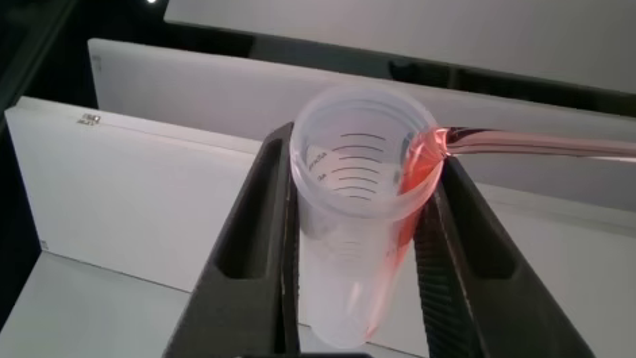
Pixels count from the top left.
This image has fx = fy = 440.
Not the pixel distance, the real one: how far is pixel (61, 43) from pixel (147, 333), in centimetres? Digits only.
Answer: 186
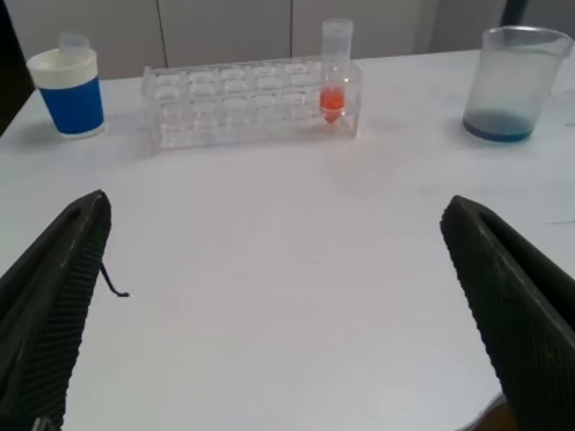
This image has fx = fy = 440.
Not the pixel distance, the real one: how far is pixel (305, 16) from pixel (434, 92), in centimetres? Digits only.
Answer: 86
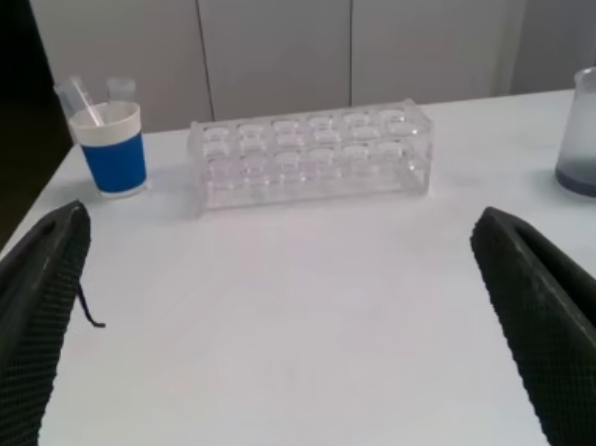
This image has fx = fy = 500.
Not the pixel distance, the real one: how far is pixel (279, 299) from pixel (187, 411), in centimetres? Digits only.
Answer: 12
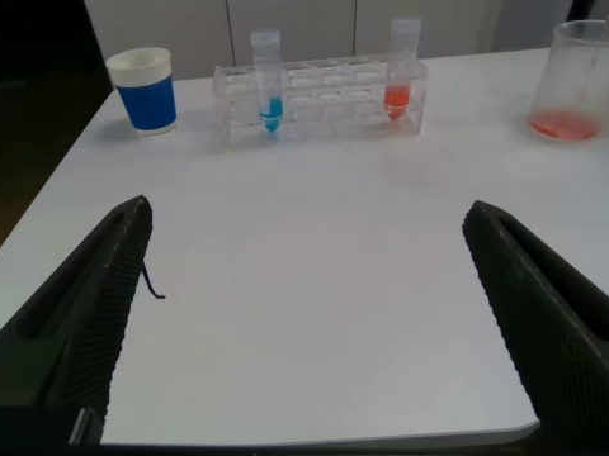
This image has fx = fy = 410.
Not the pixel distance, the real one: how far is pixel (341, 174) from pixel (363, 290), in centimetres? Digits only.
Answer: 16
